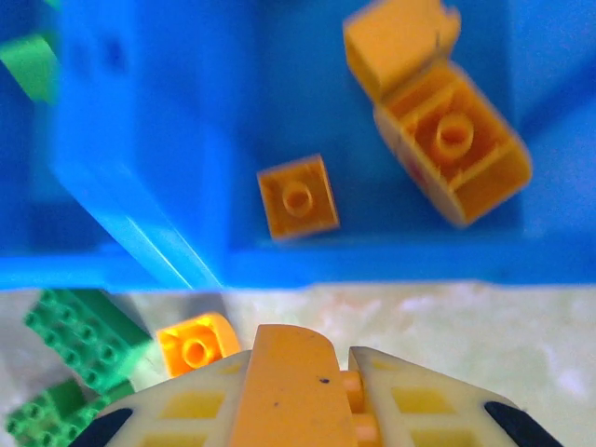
Would the small square orange brick at (296, 195) go between two walls 20 millimetres apart? True or false?
False
Between the small square orange brick at (296, 195) and the blue tray at (189, 97), which is nearer the lens? Answer in a sentence.
The blue tray is the nearer one.
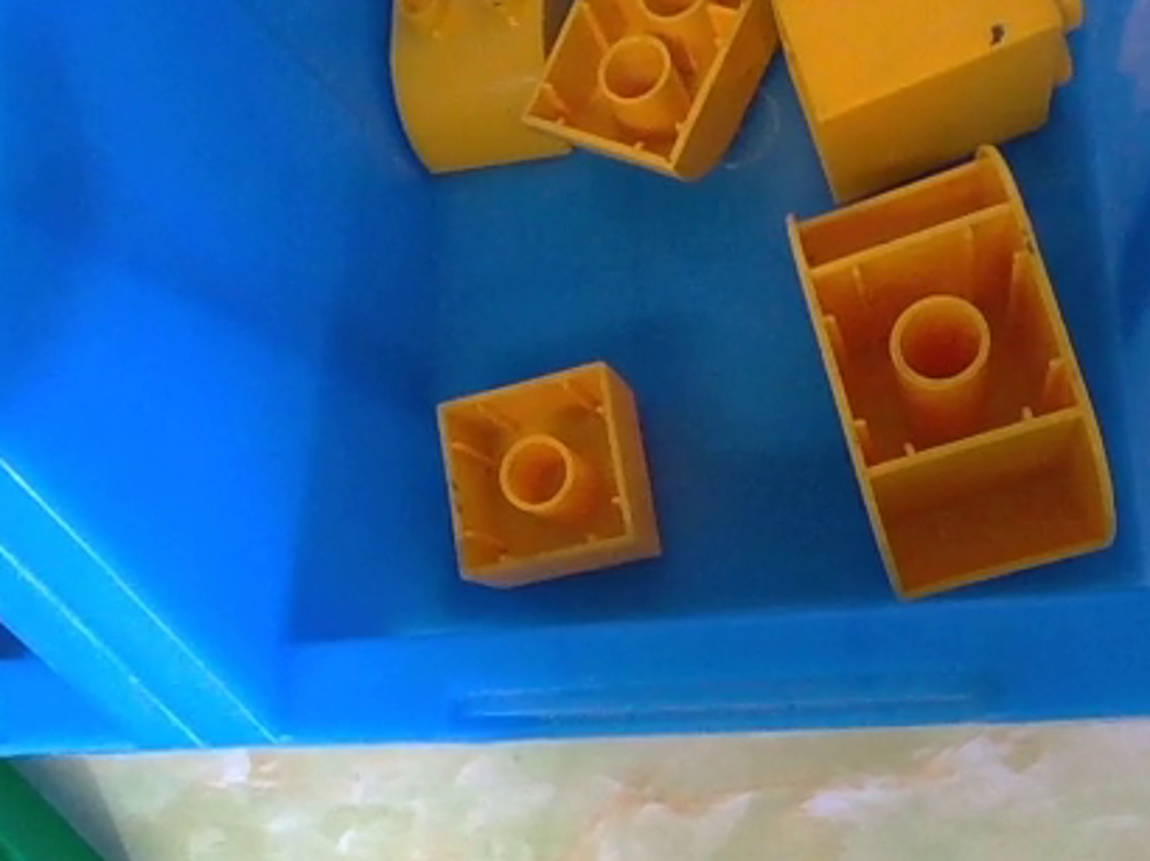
Would the orange lego at (974, 436) go between two walls 20 millimetres apart? True or false?
False
Between the small square orange brick at (548, 489) and the orange lego at (974, 436), which is nearer the lens? Answer in a sentence.
The orange lego is the nearer one.
